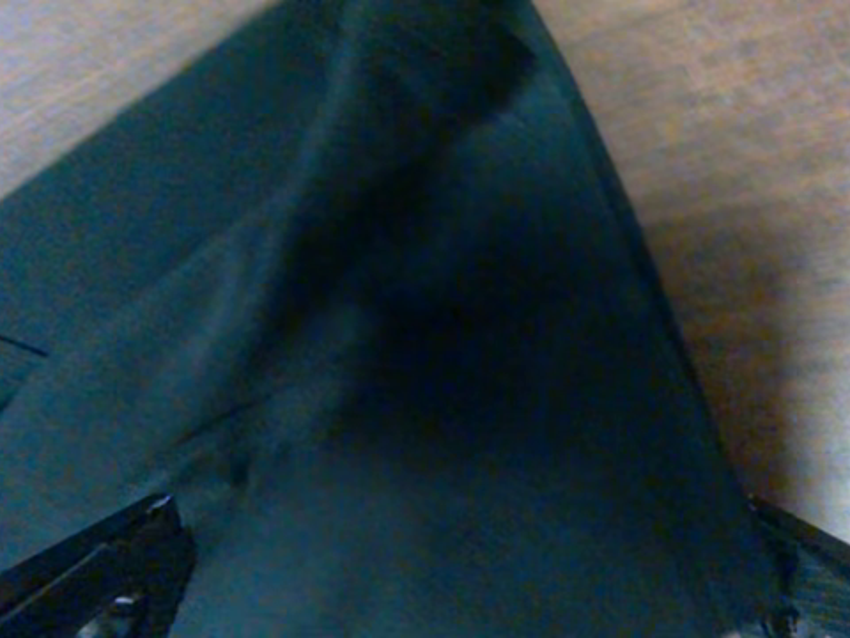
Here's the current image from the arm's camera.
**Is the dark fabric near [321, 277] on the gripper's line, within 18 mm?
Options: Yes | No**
No

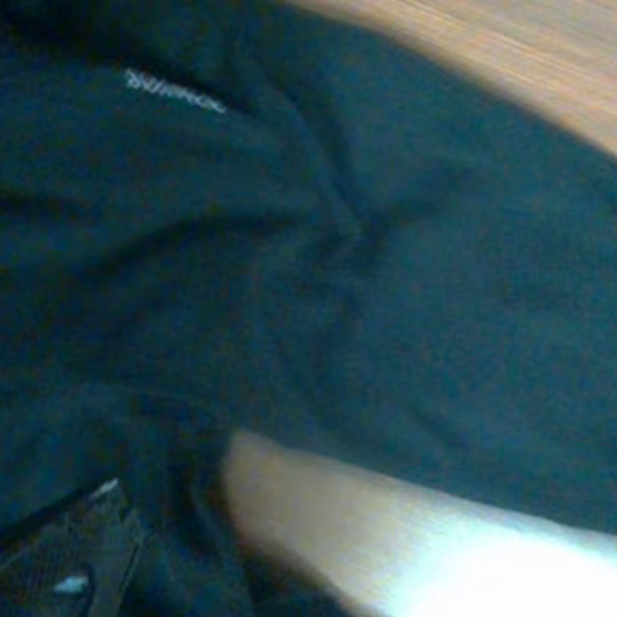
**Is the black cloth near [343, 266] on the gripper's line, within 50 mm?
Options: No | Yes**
Yes

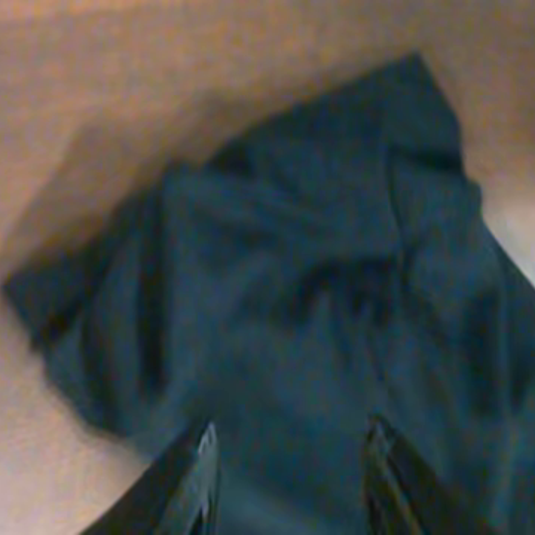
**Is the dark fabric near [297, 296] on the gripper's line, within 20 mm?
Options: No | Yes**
No

